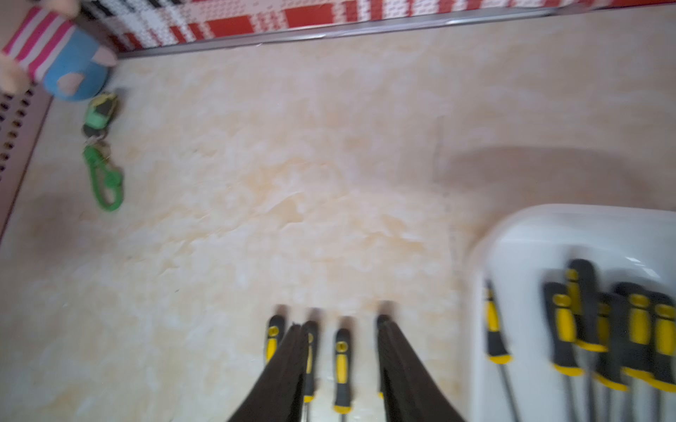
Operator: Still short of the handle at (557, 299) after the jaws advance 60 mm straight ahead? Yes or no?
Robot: yes
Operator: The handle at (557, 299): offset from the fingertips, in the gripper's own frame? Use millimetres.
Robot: right: 172 mm; down: 56 mm; forward: 76 mm
